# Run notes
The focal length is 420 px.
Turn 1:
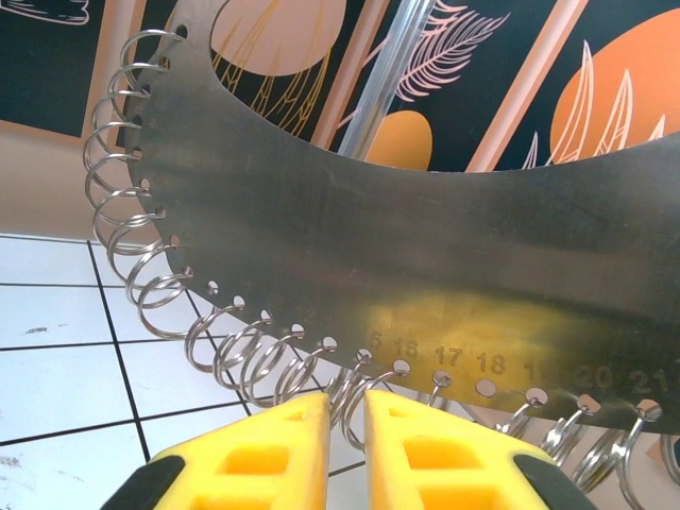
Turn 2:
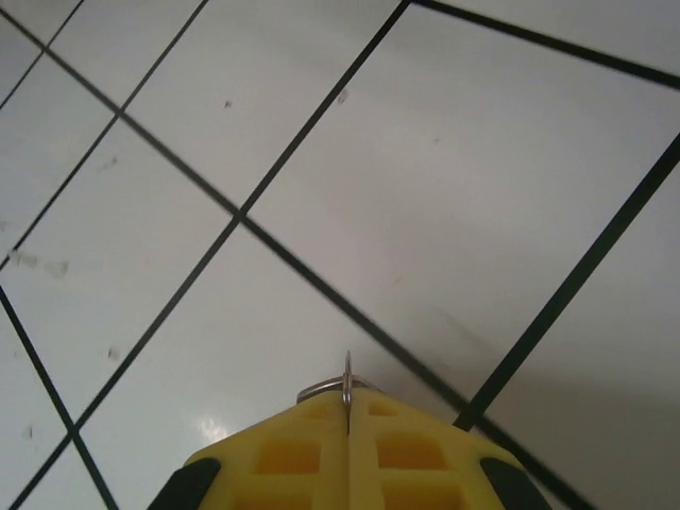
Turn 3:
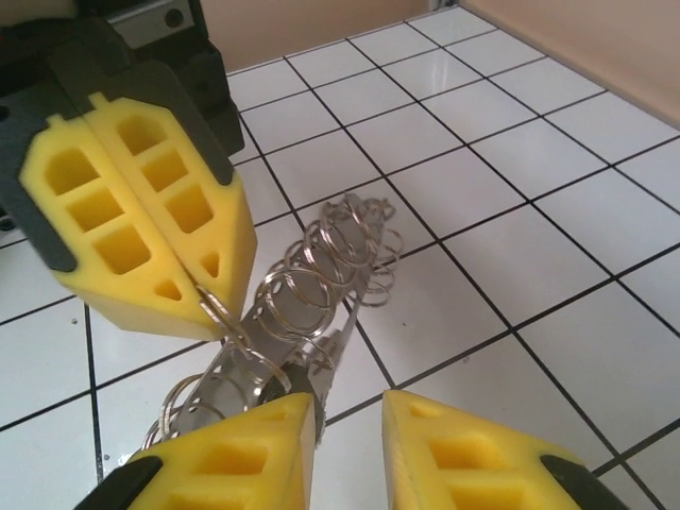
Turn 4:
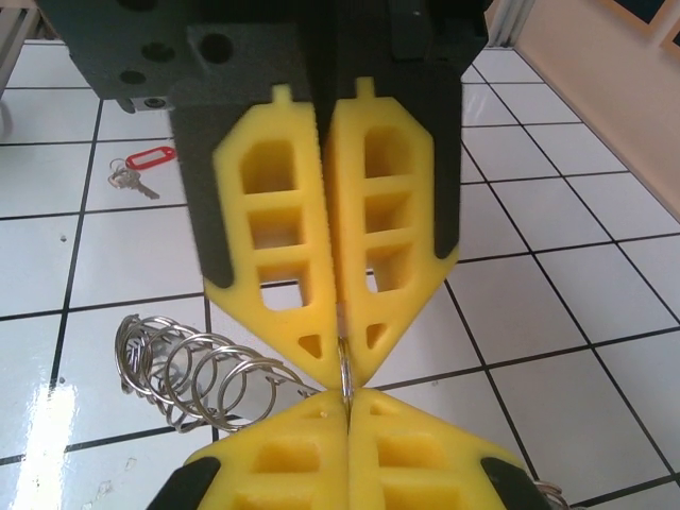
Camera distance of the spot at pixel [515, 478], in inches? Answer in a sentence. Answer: Measured from the camera, the spot at pixel [515, 478] is 2.3 in away.
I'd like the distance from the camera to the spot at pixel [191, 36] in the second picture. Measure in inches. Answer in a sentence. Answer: The spot at pixel [191, 36] in the second picture appears at a camera distance of 7.7 in.
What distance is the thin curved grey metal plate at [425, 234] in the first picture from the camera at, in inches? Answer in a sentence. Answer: Along the camera's viewing axis, the thin curved grey metal plate at [425, 234] in the first picture is 3.7 in out.
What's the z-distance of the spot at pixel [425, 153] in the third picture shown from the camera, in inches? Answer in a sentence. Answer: The spot at pixel [425, 153] in the third picture shown sits 17.6 in from the camera.
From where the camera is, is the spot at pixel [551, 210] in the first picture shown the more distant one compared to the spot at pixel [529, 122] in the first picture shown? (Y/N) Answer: N
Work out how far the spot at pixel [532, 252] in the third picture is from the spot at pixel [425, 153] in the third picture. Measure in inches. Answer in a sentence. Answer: distance from the spot at pixel [532, 252] in the third picture to the spot at pixel [425, 153] in the third picture is roughly 6.3 in
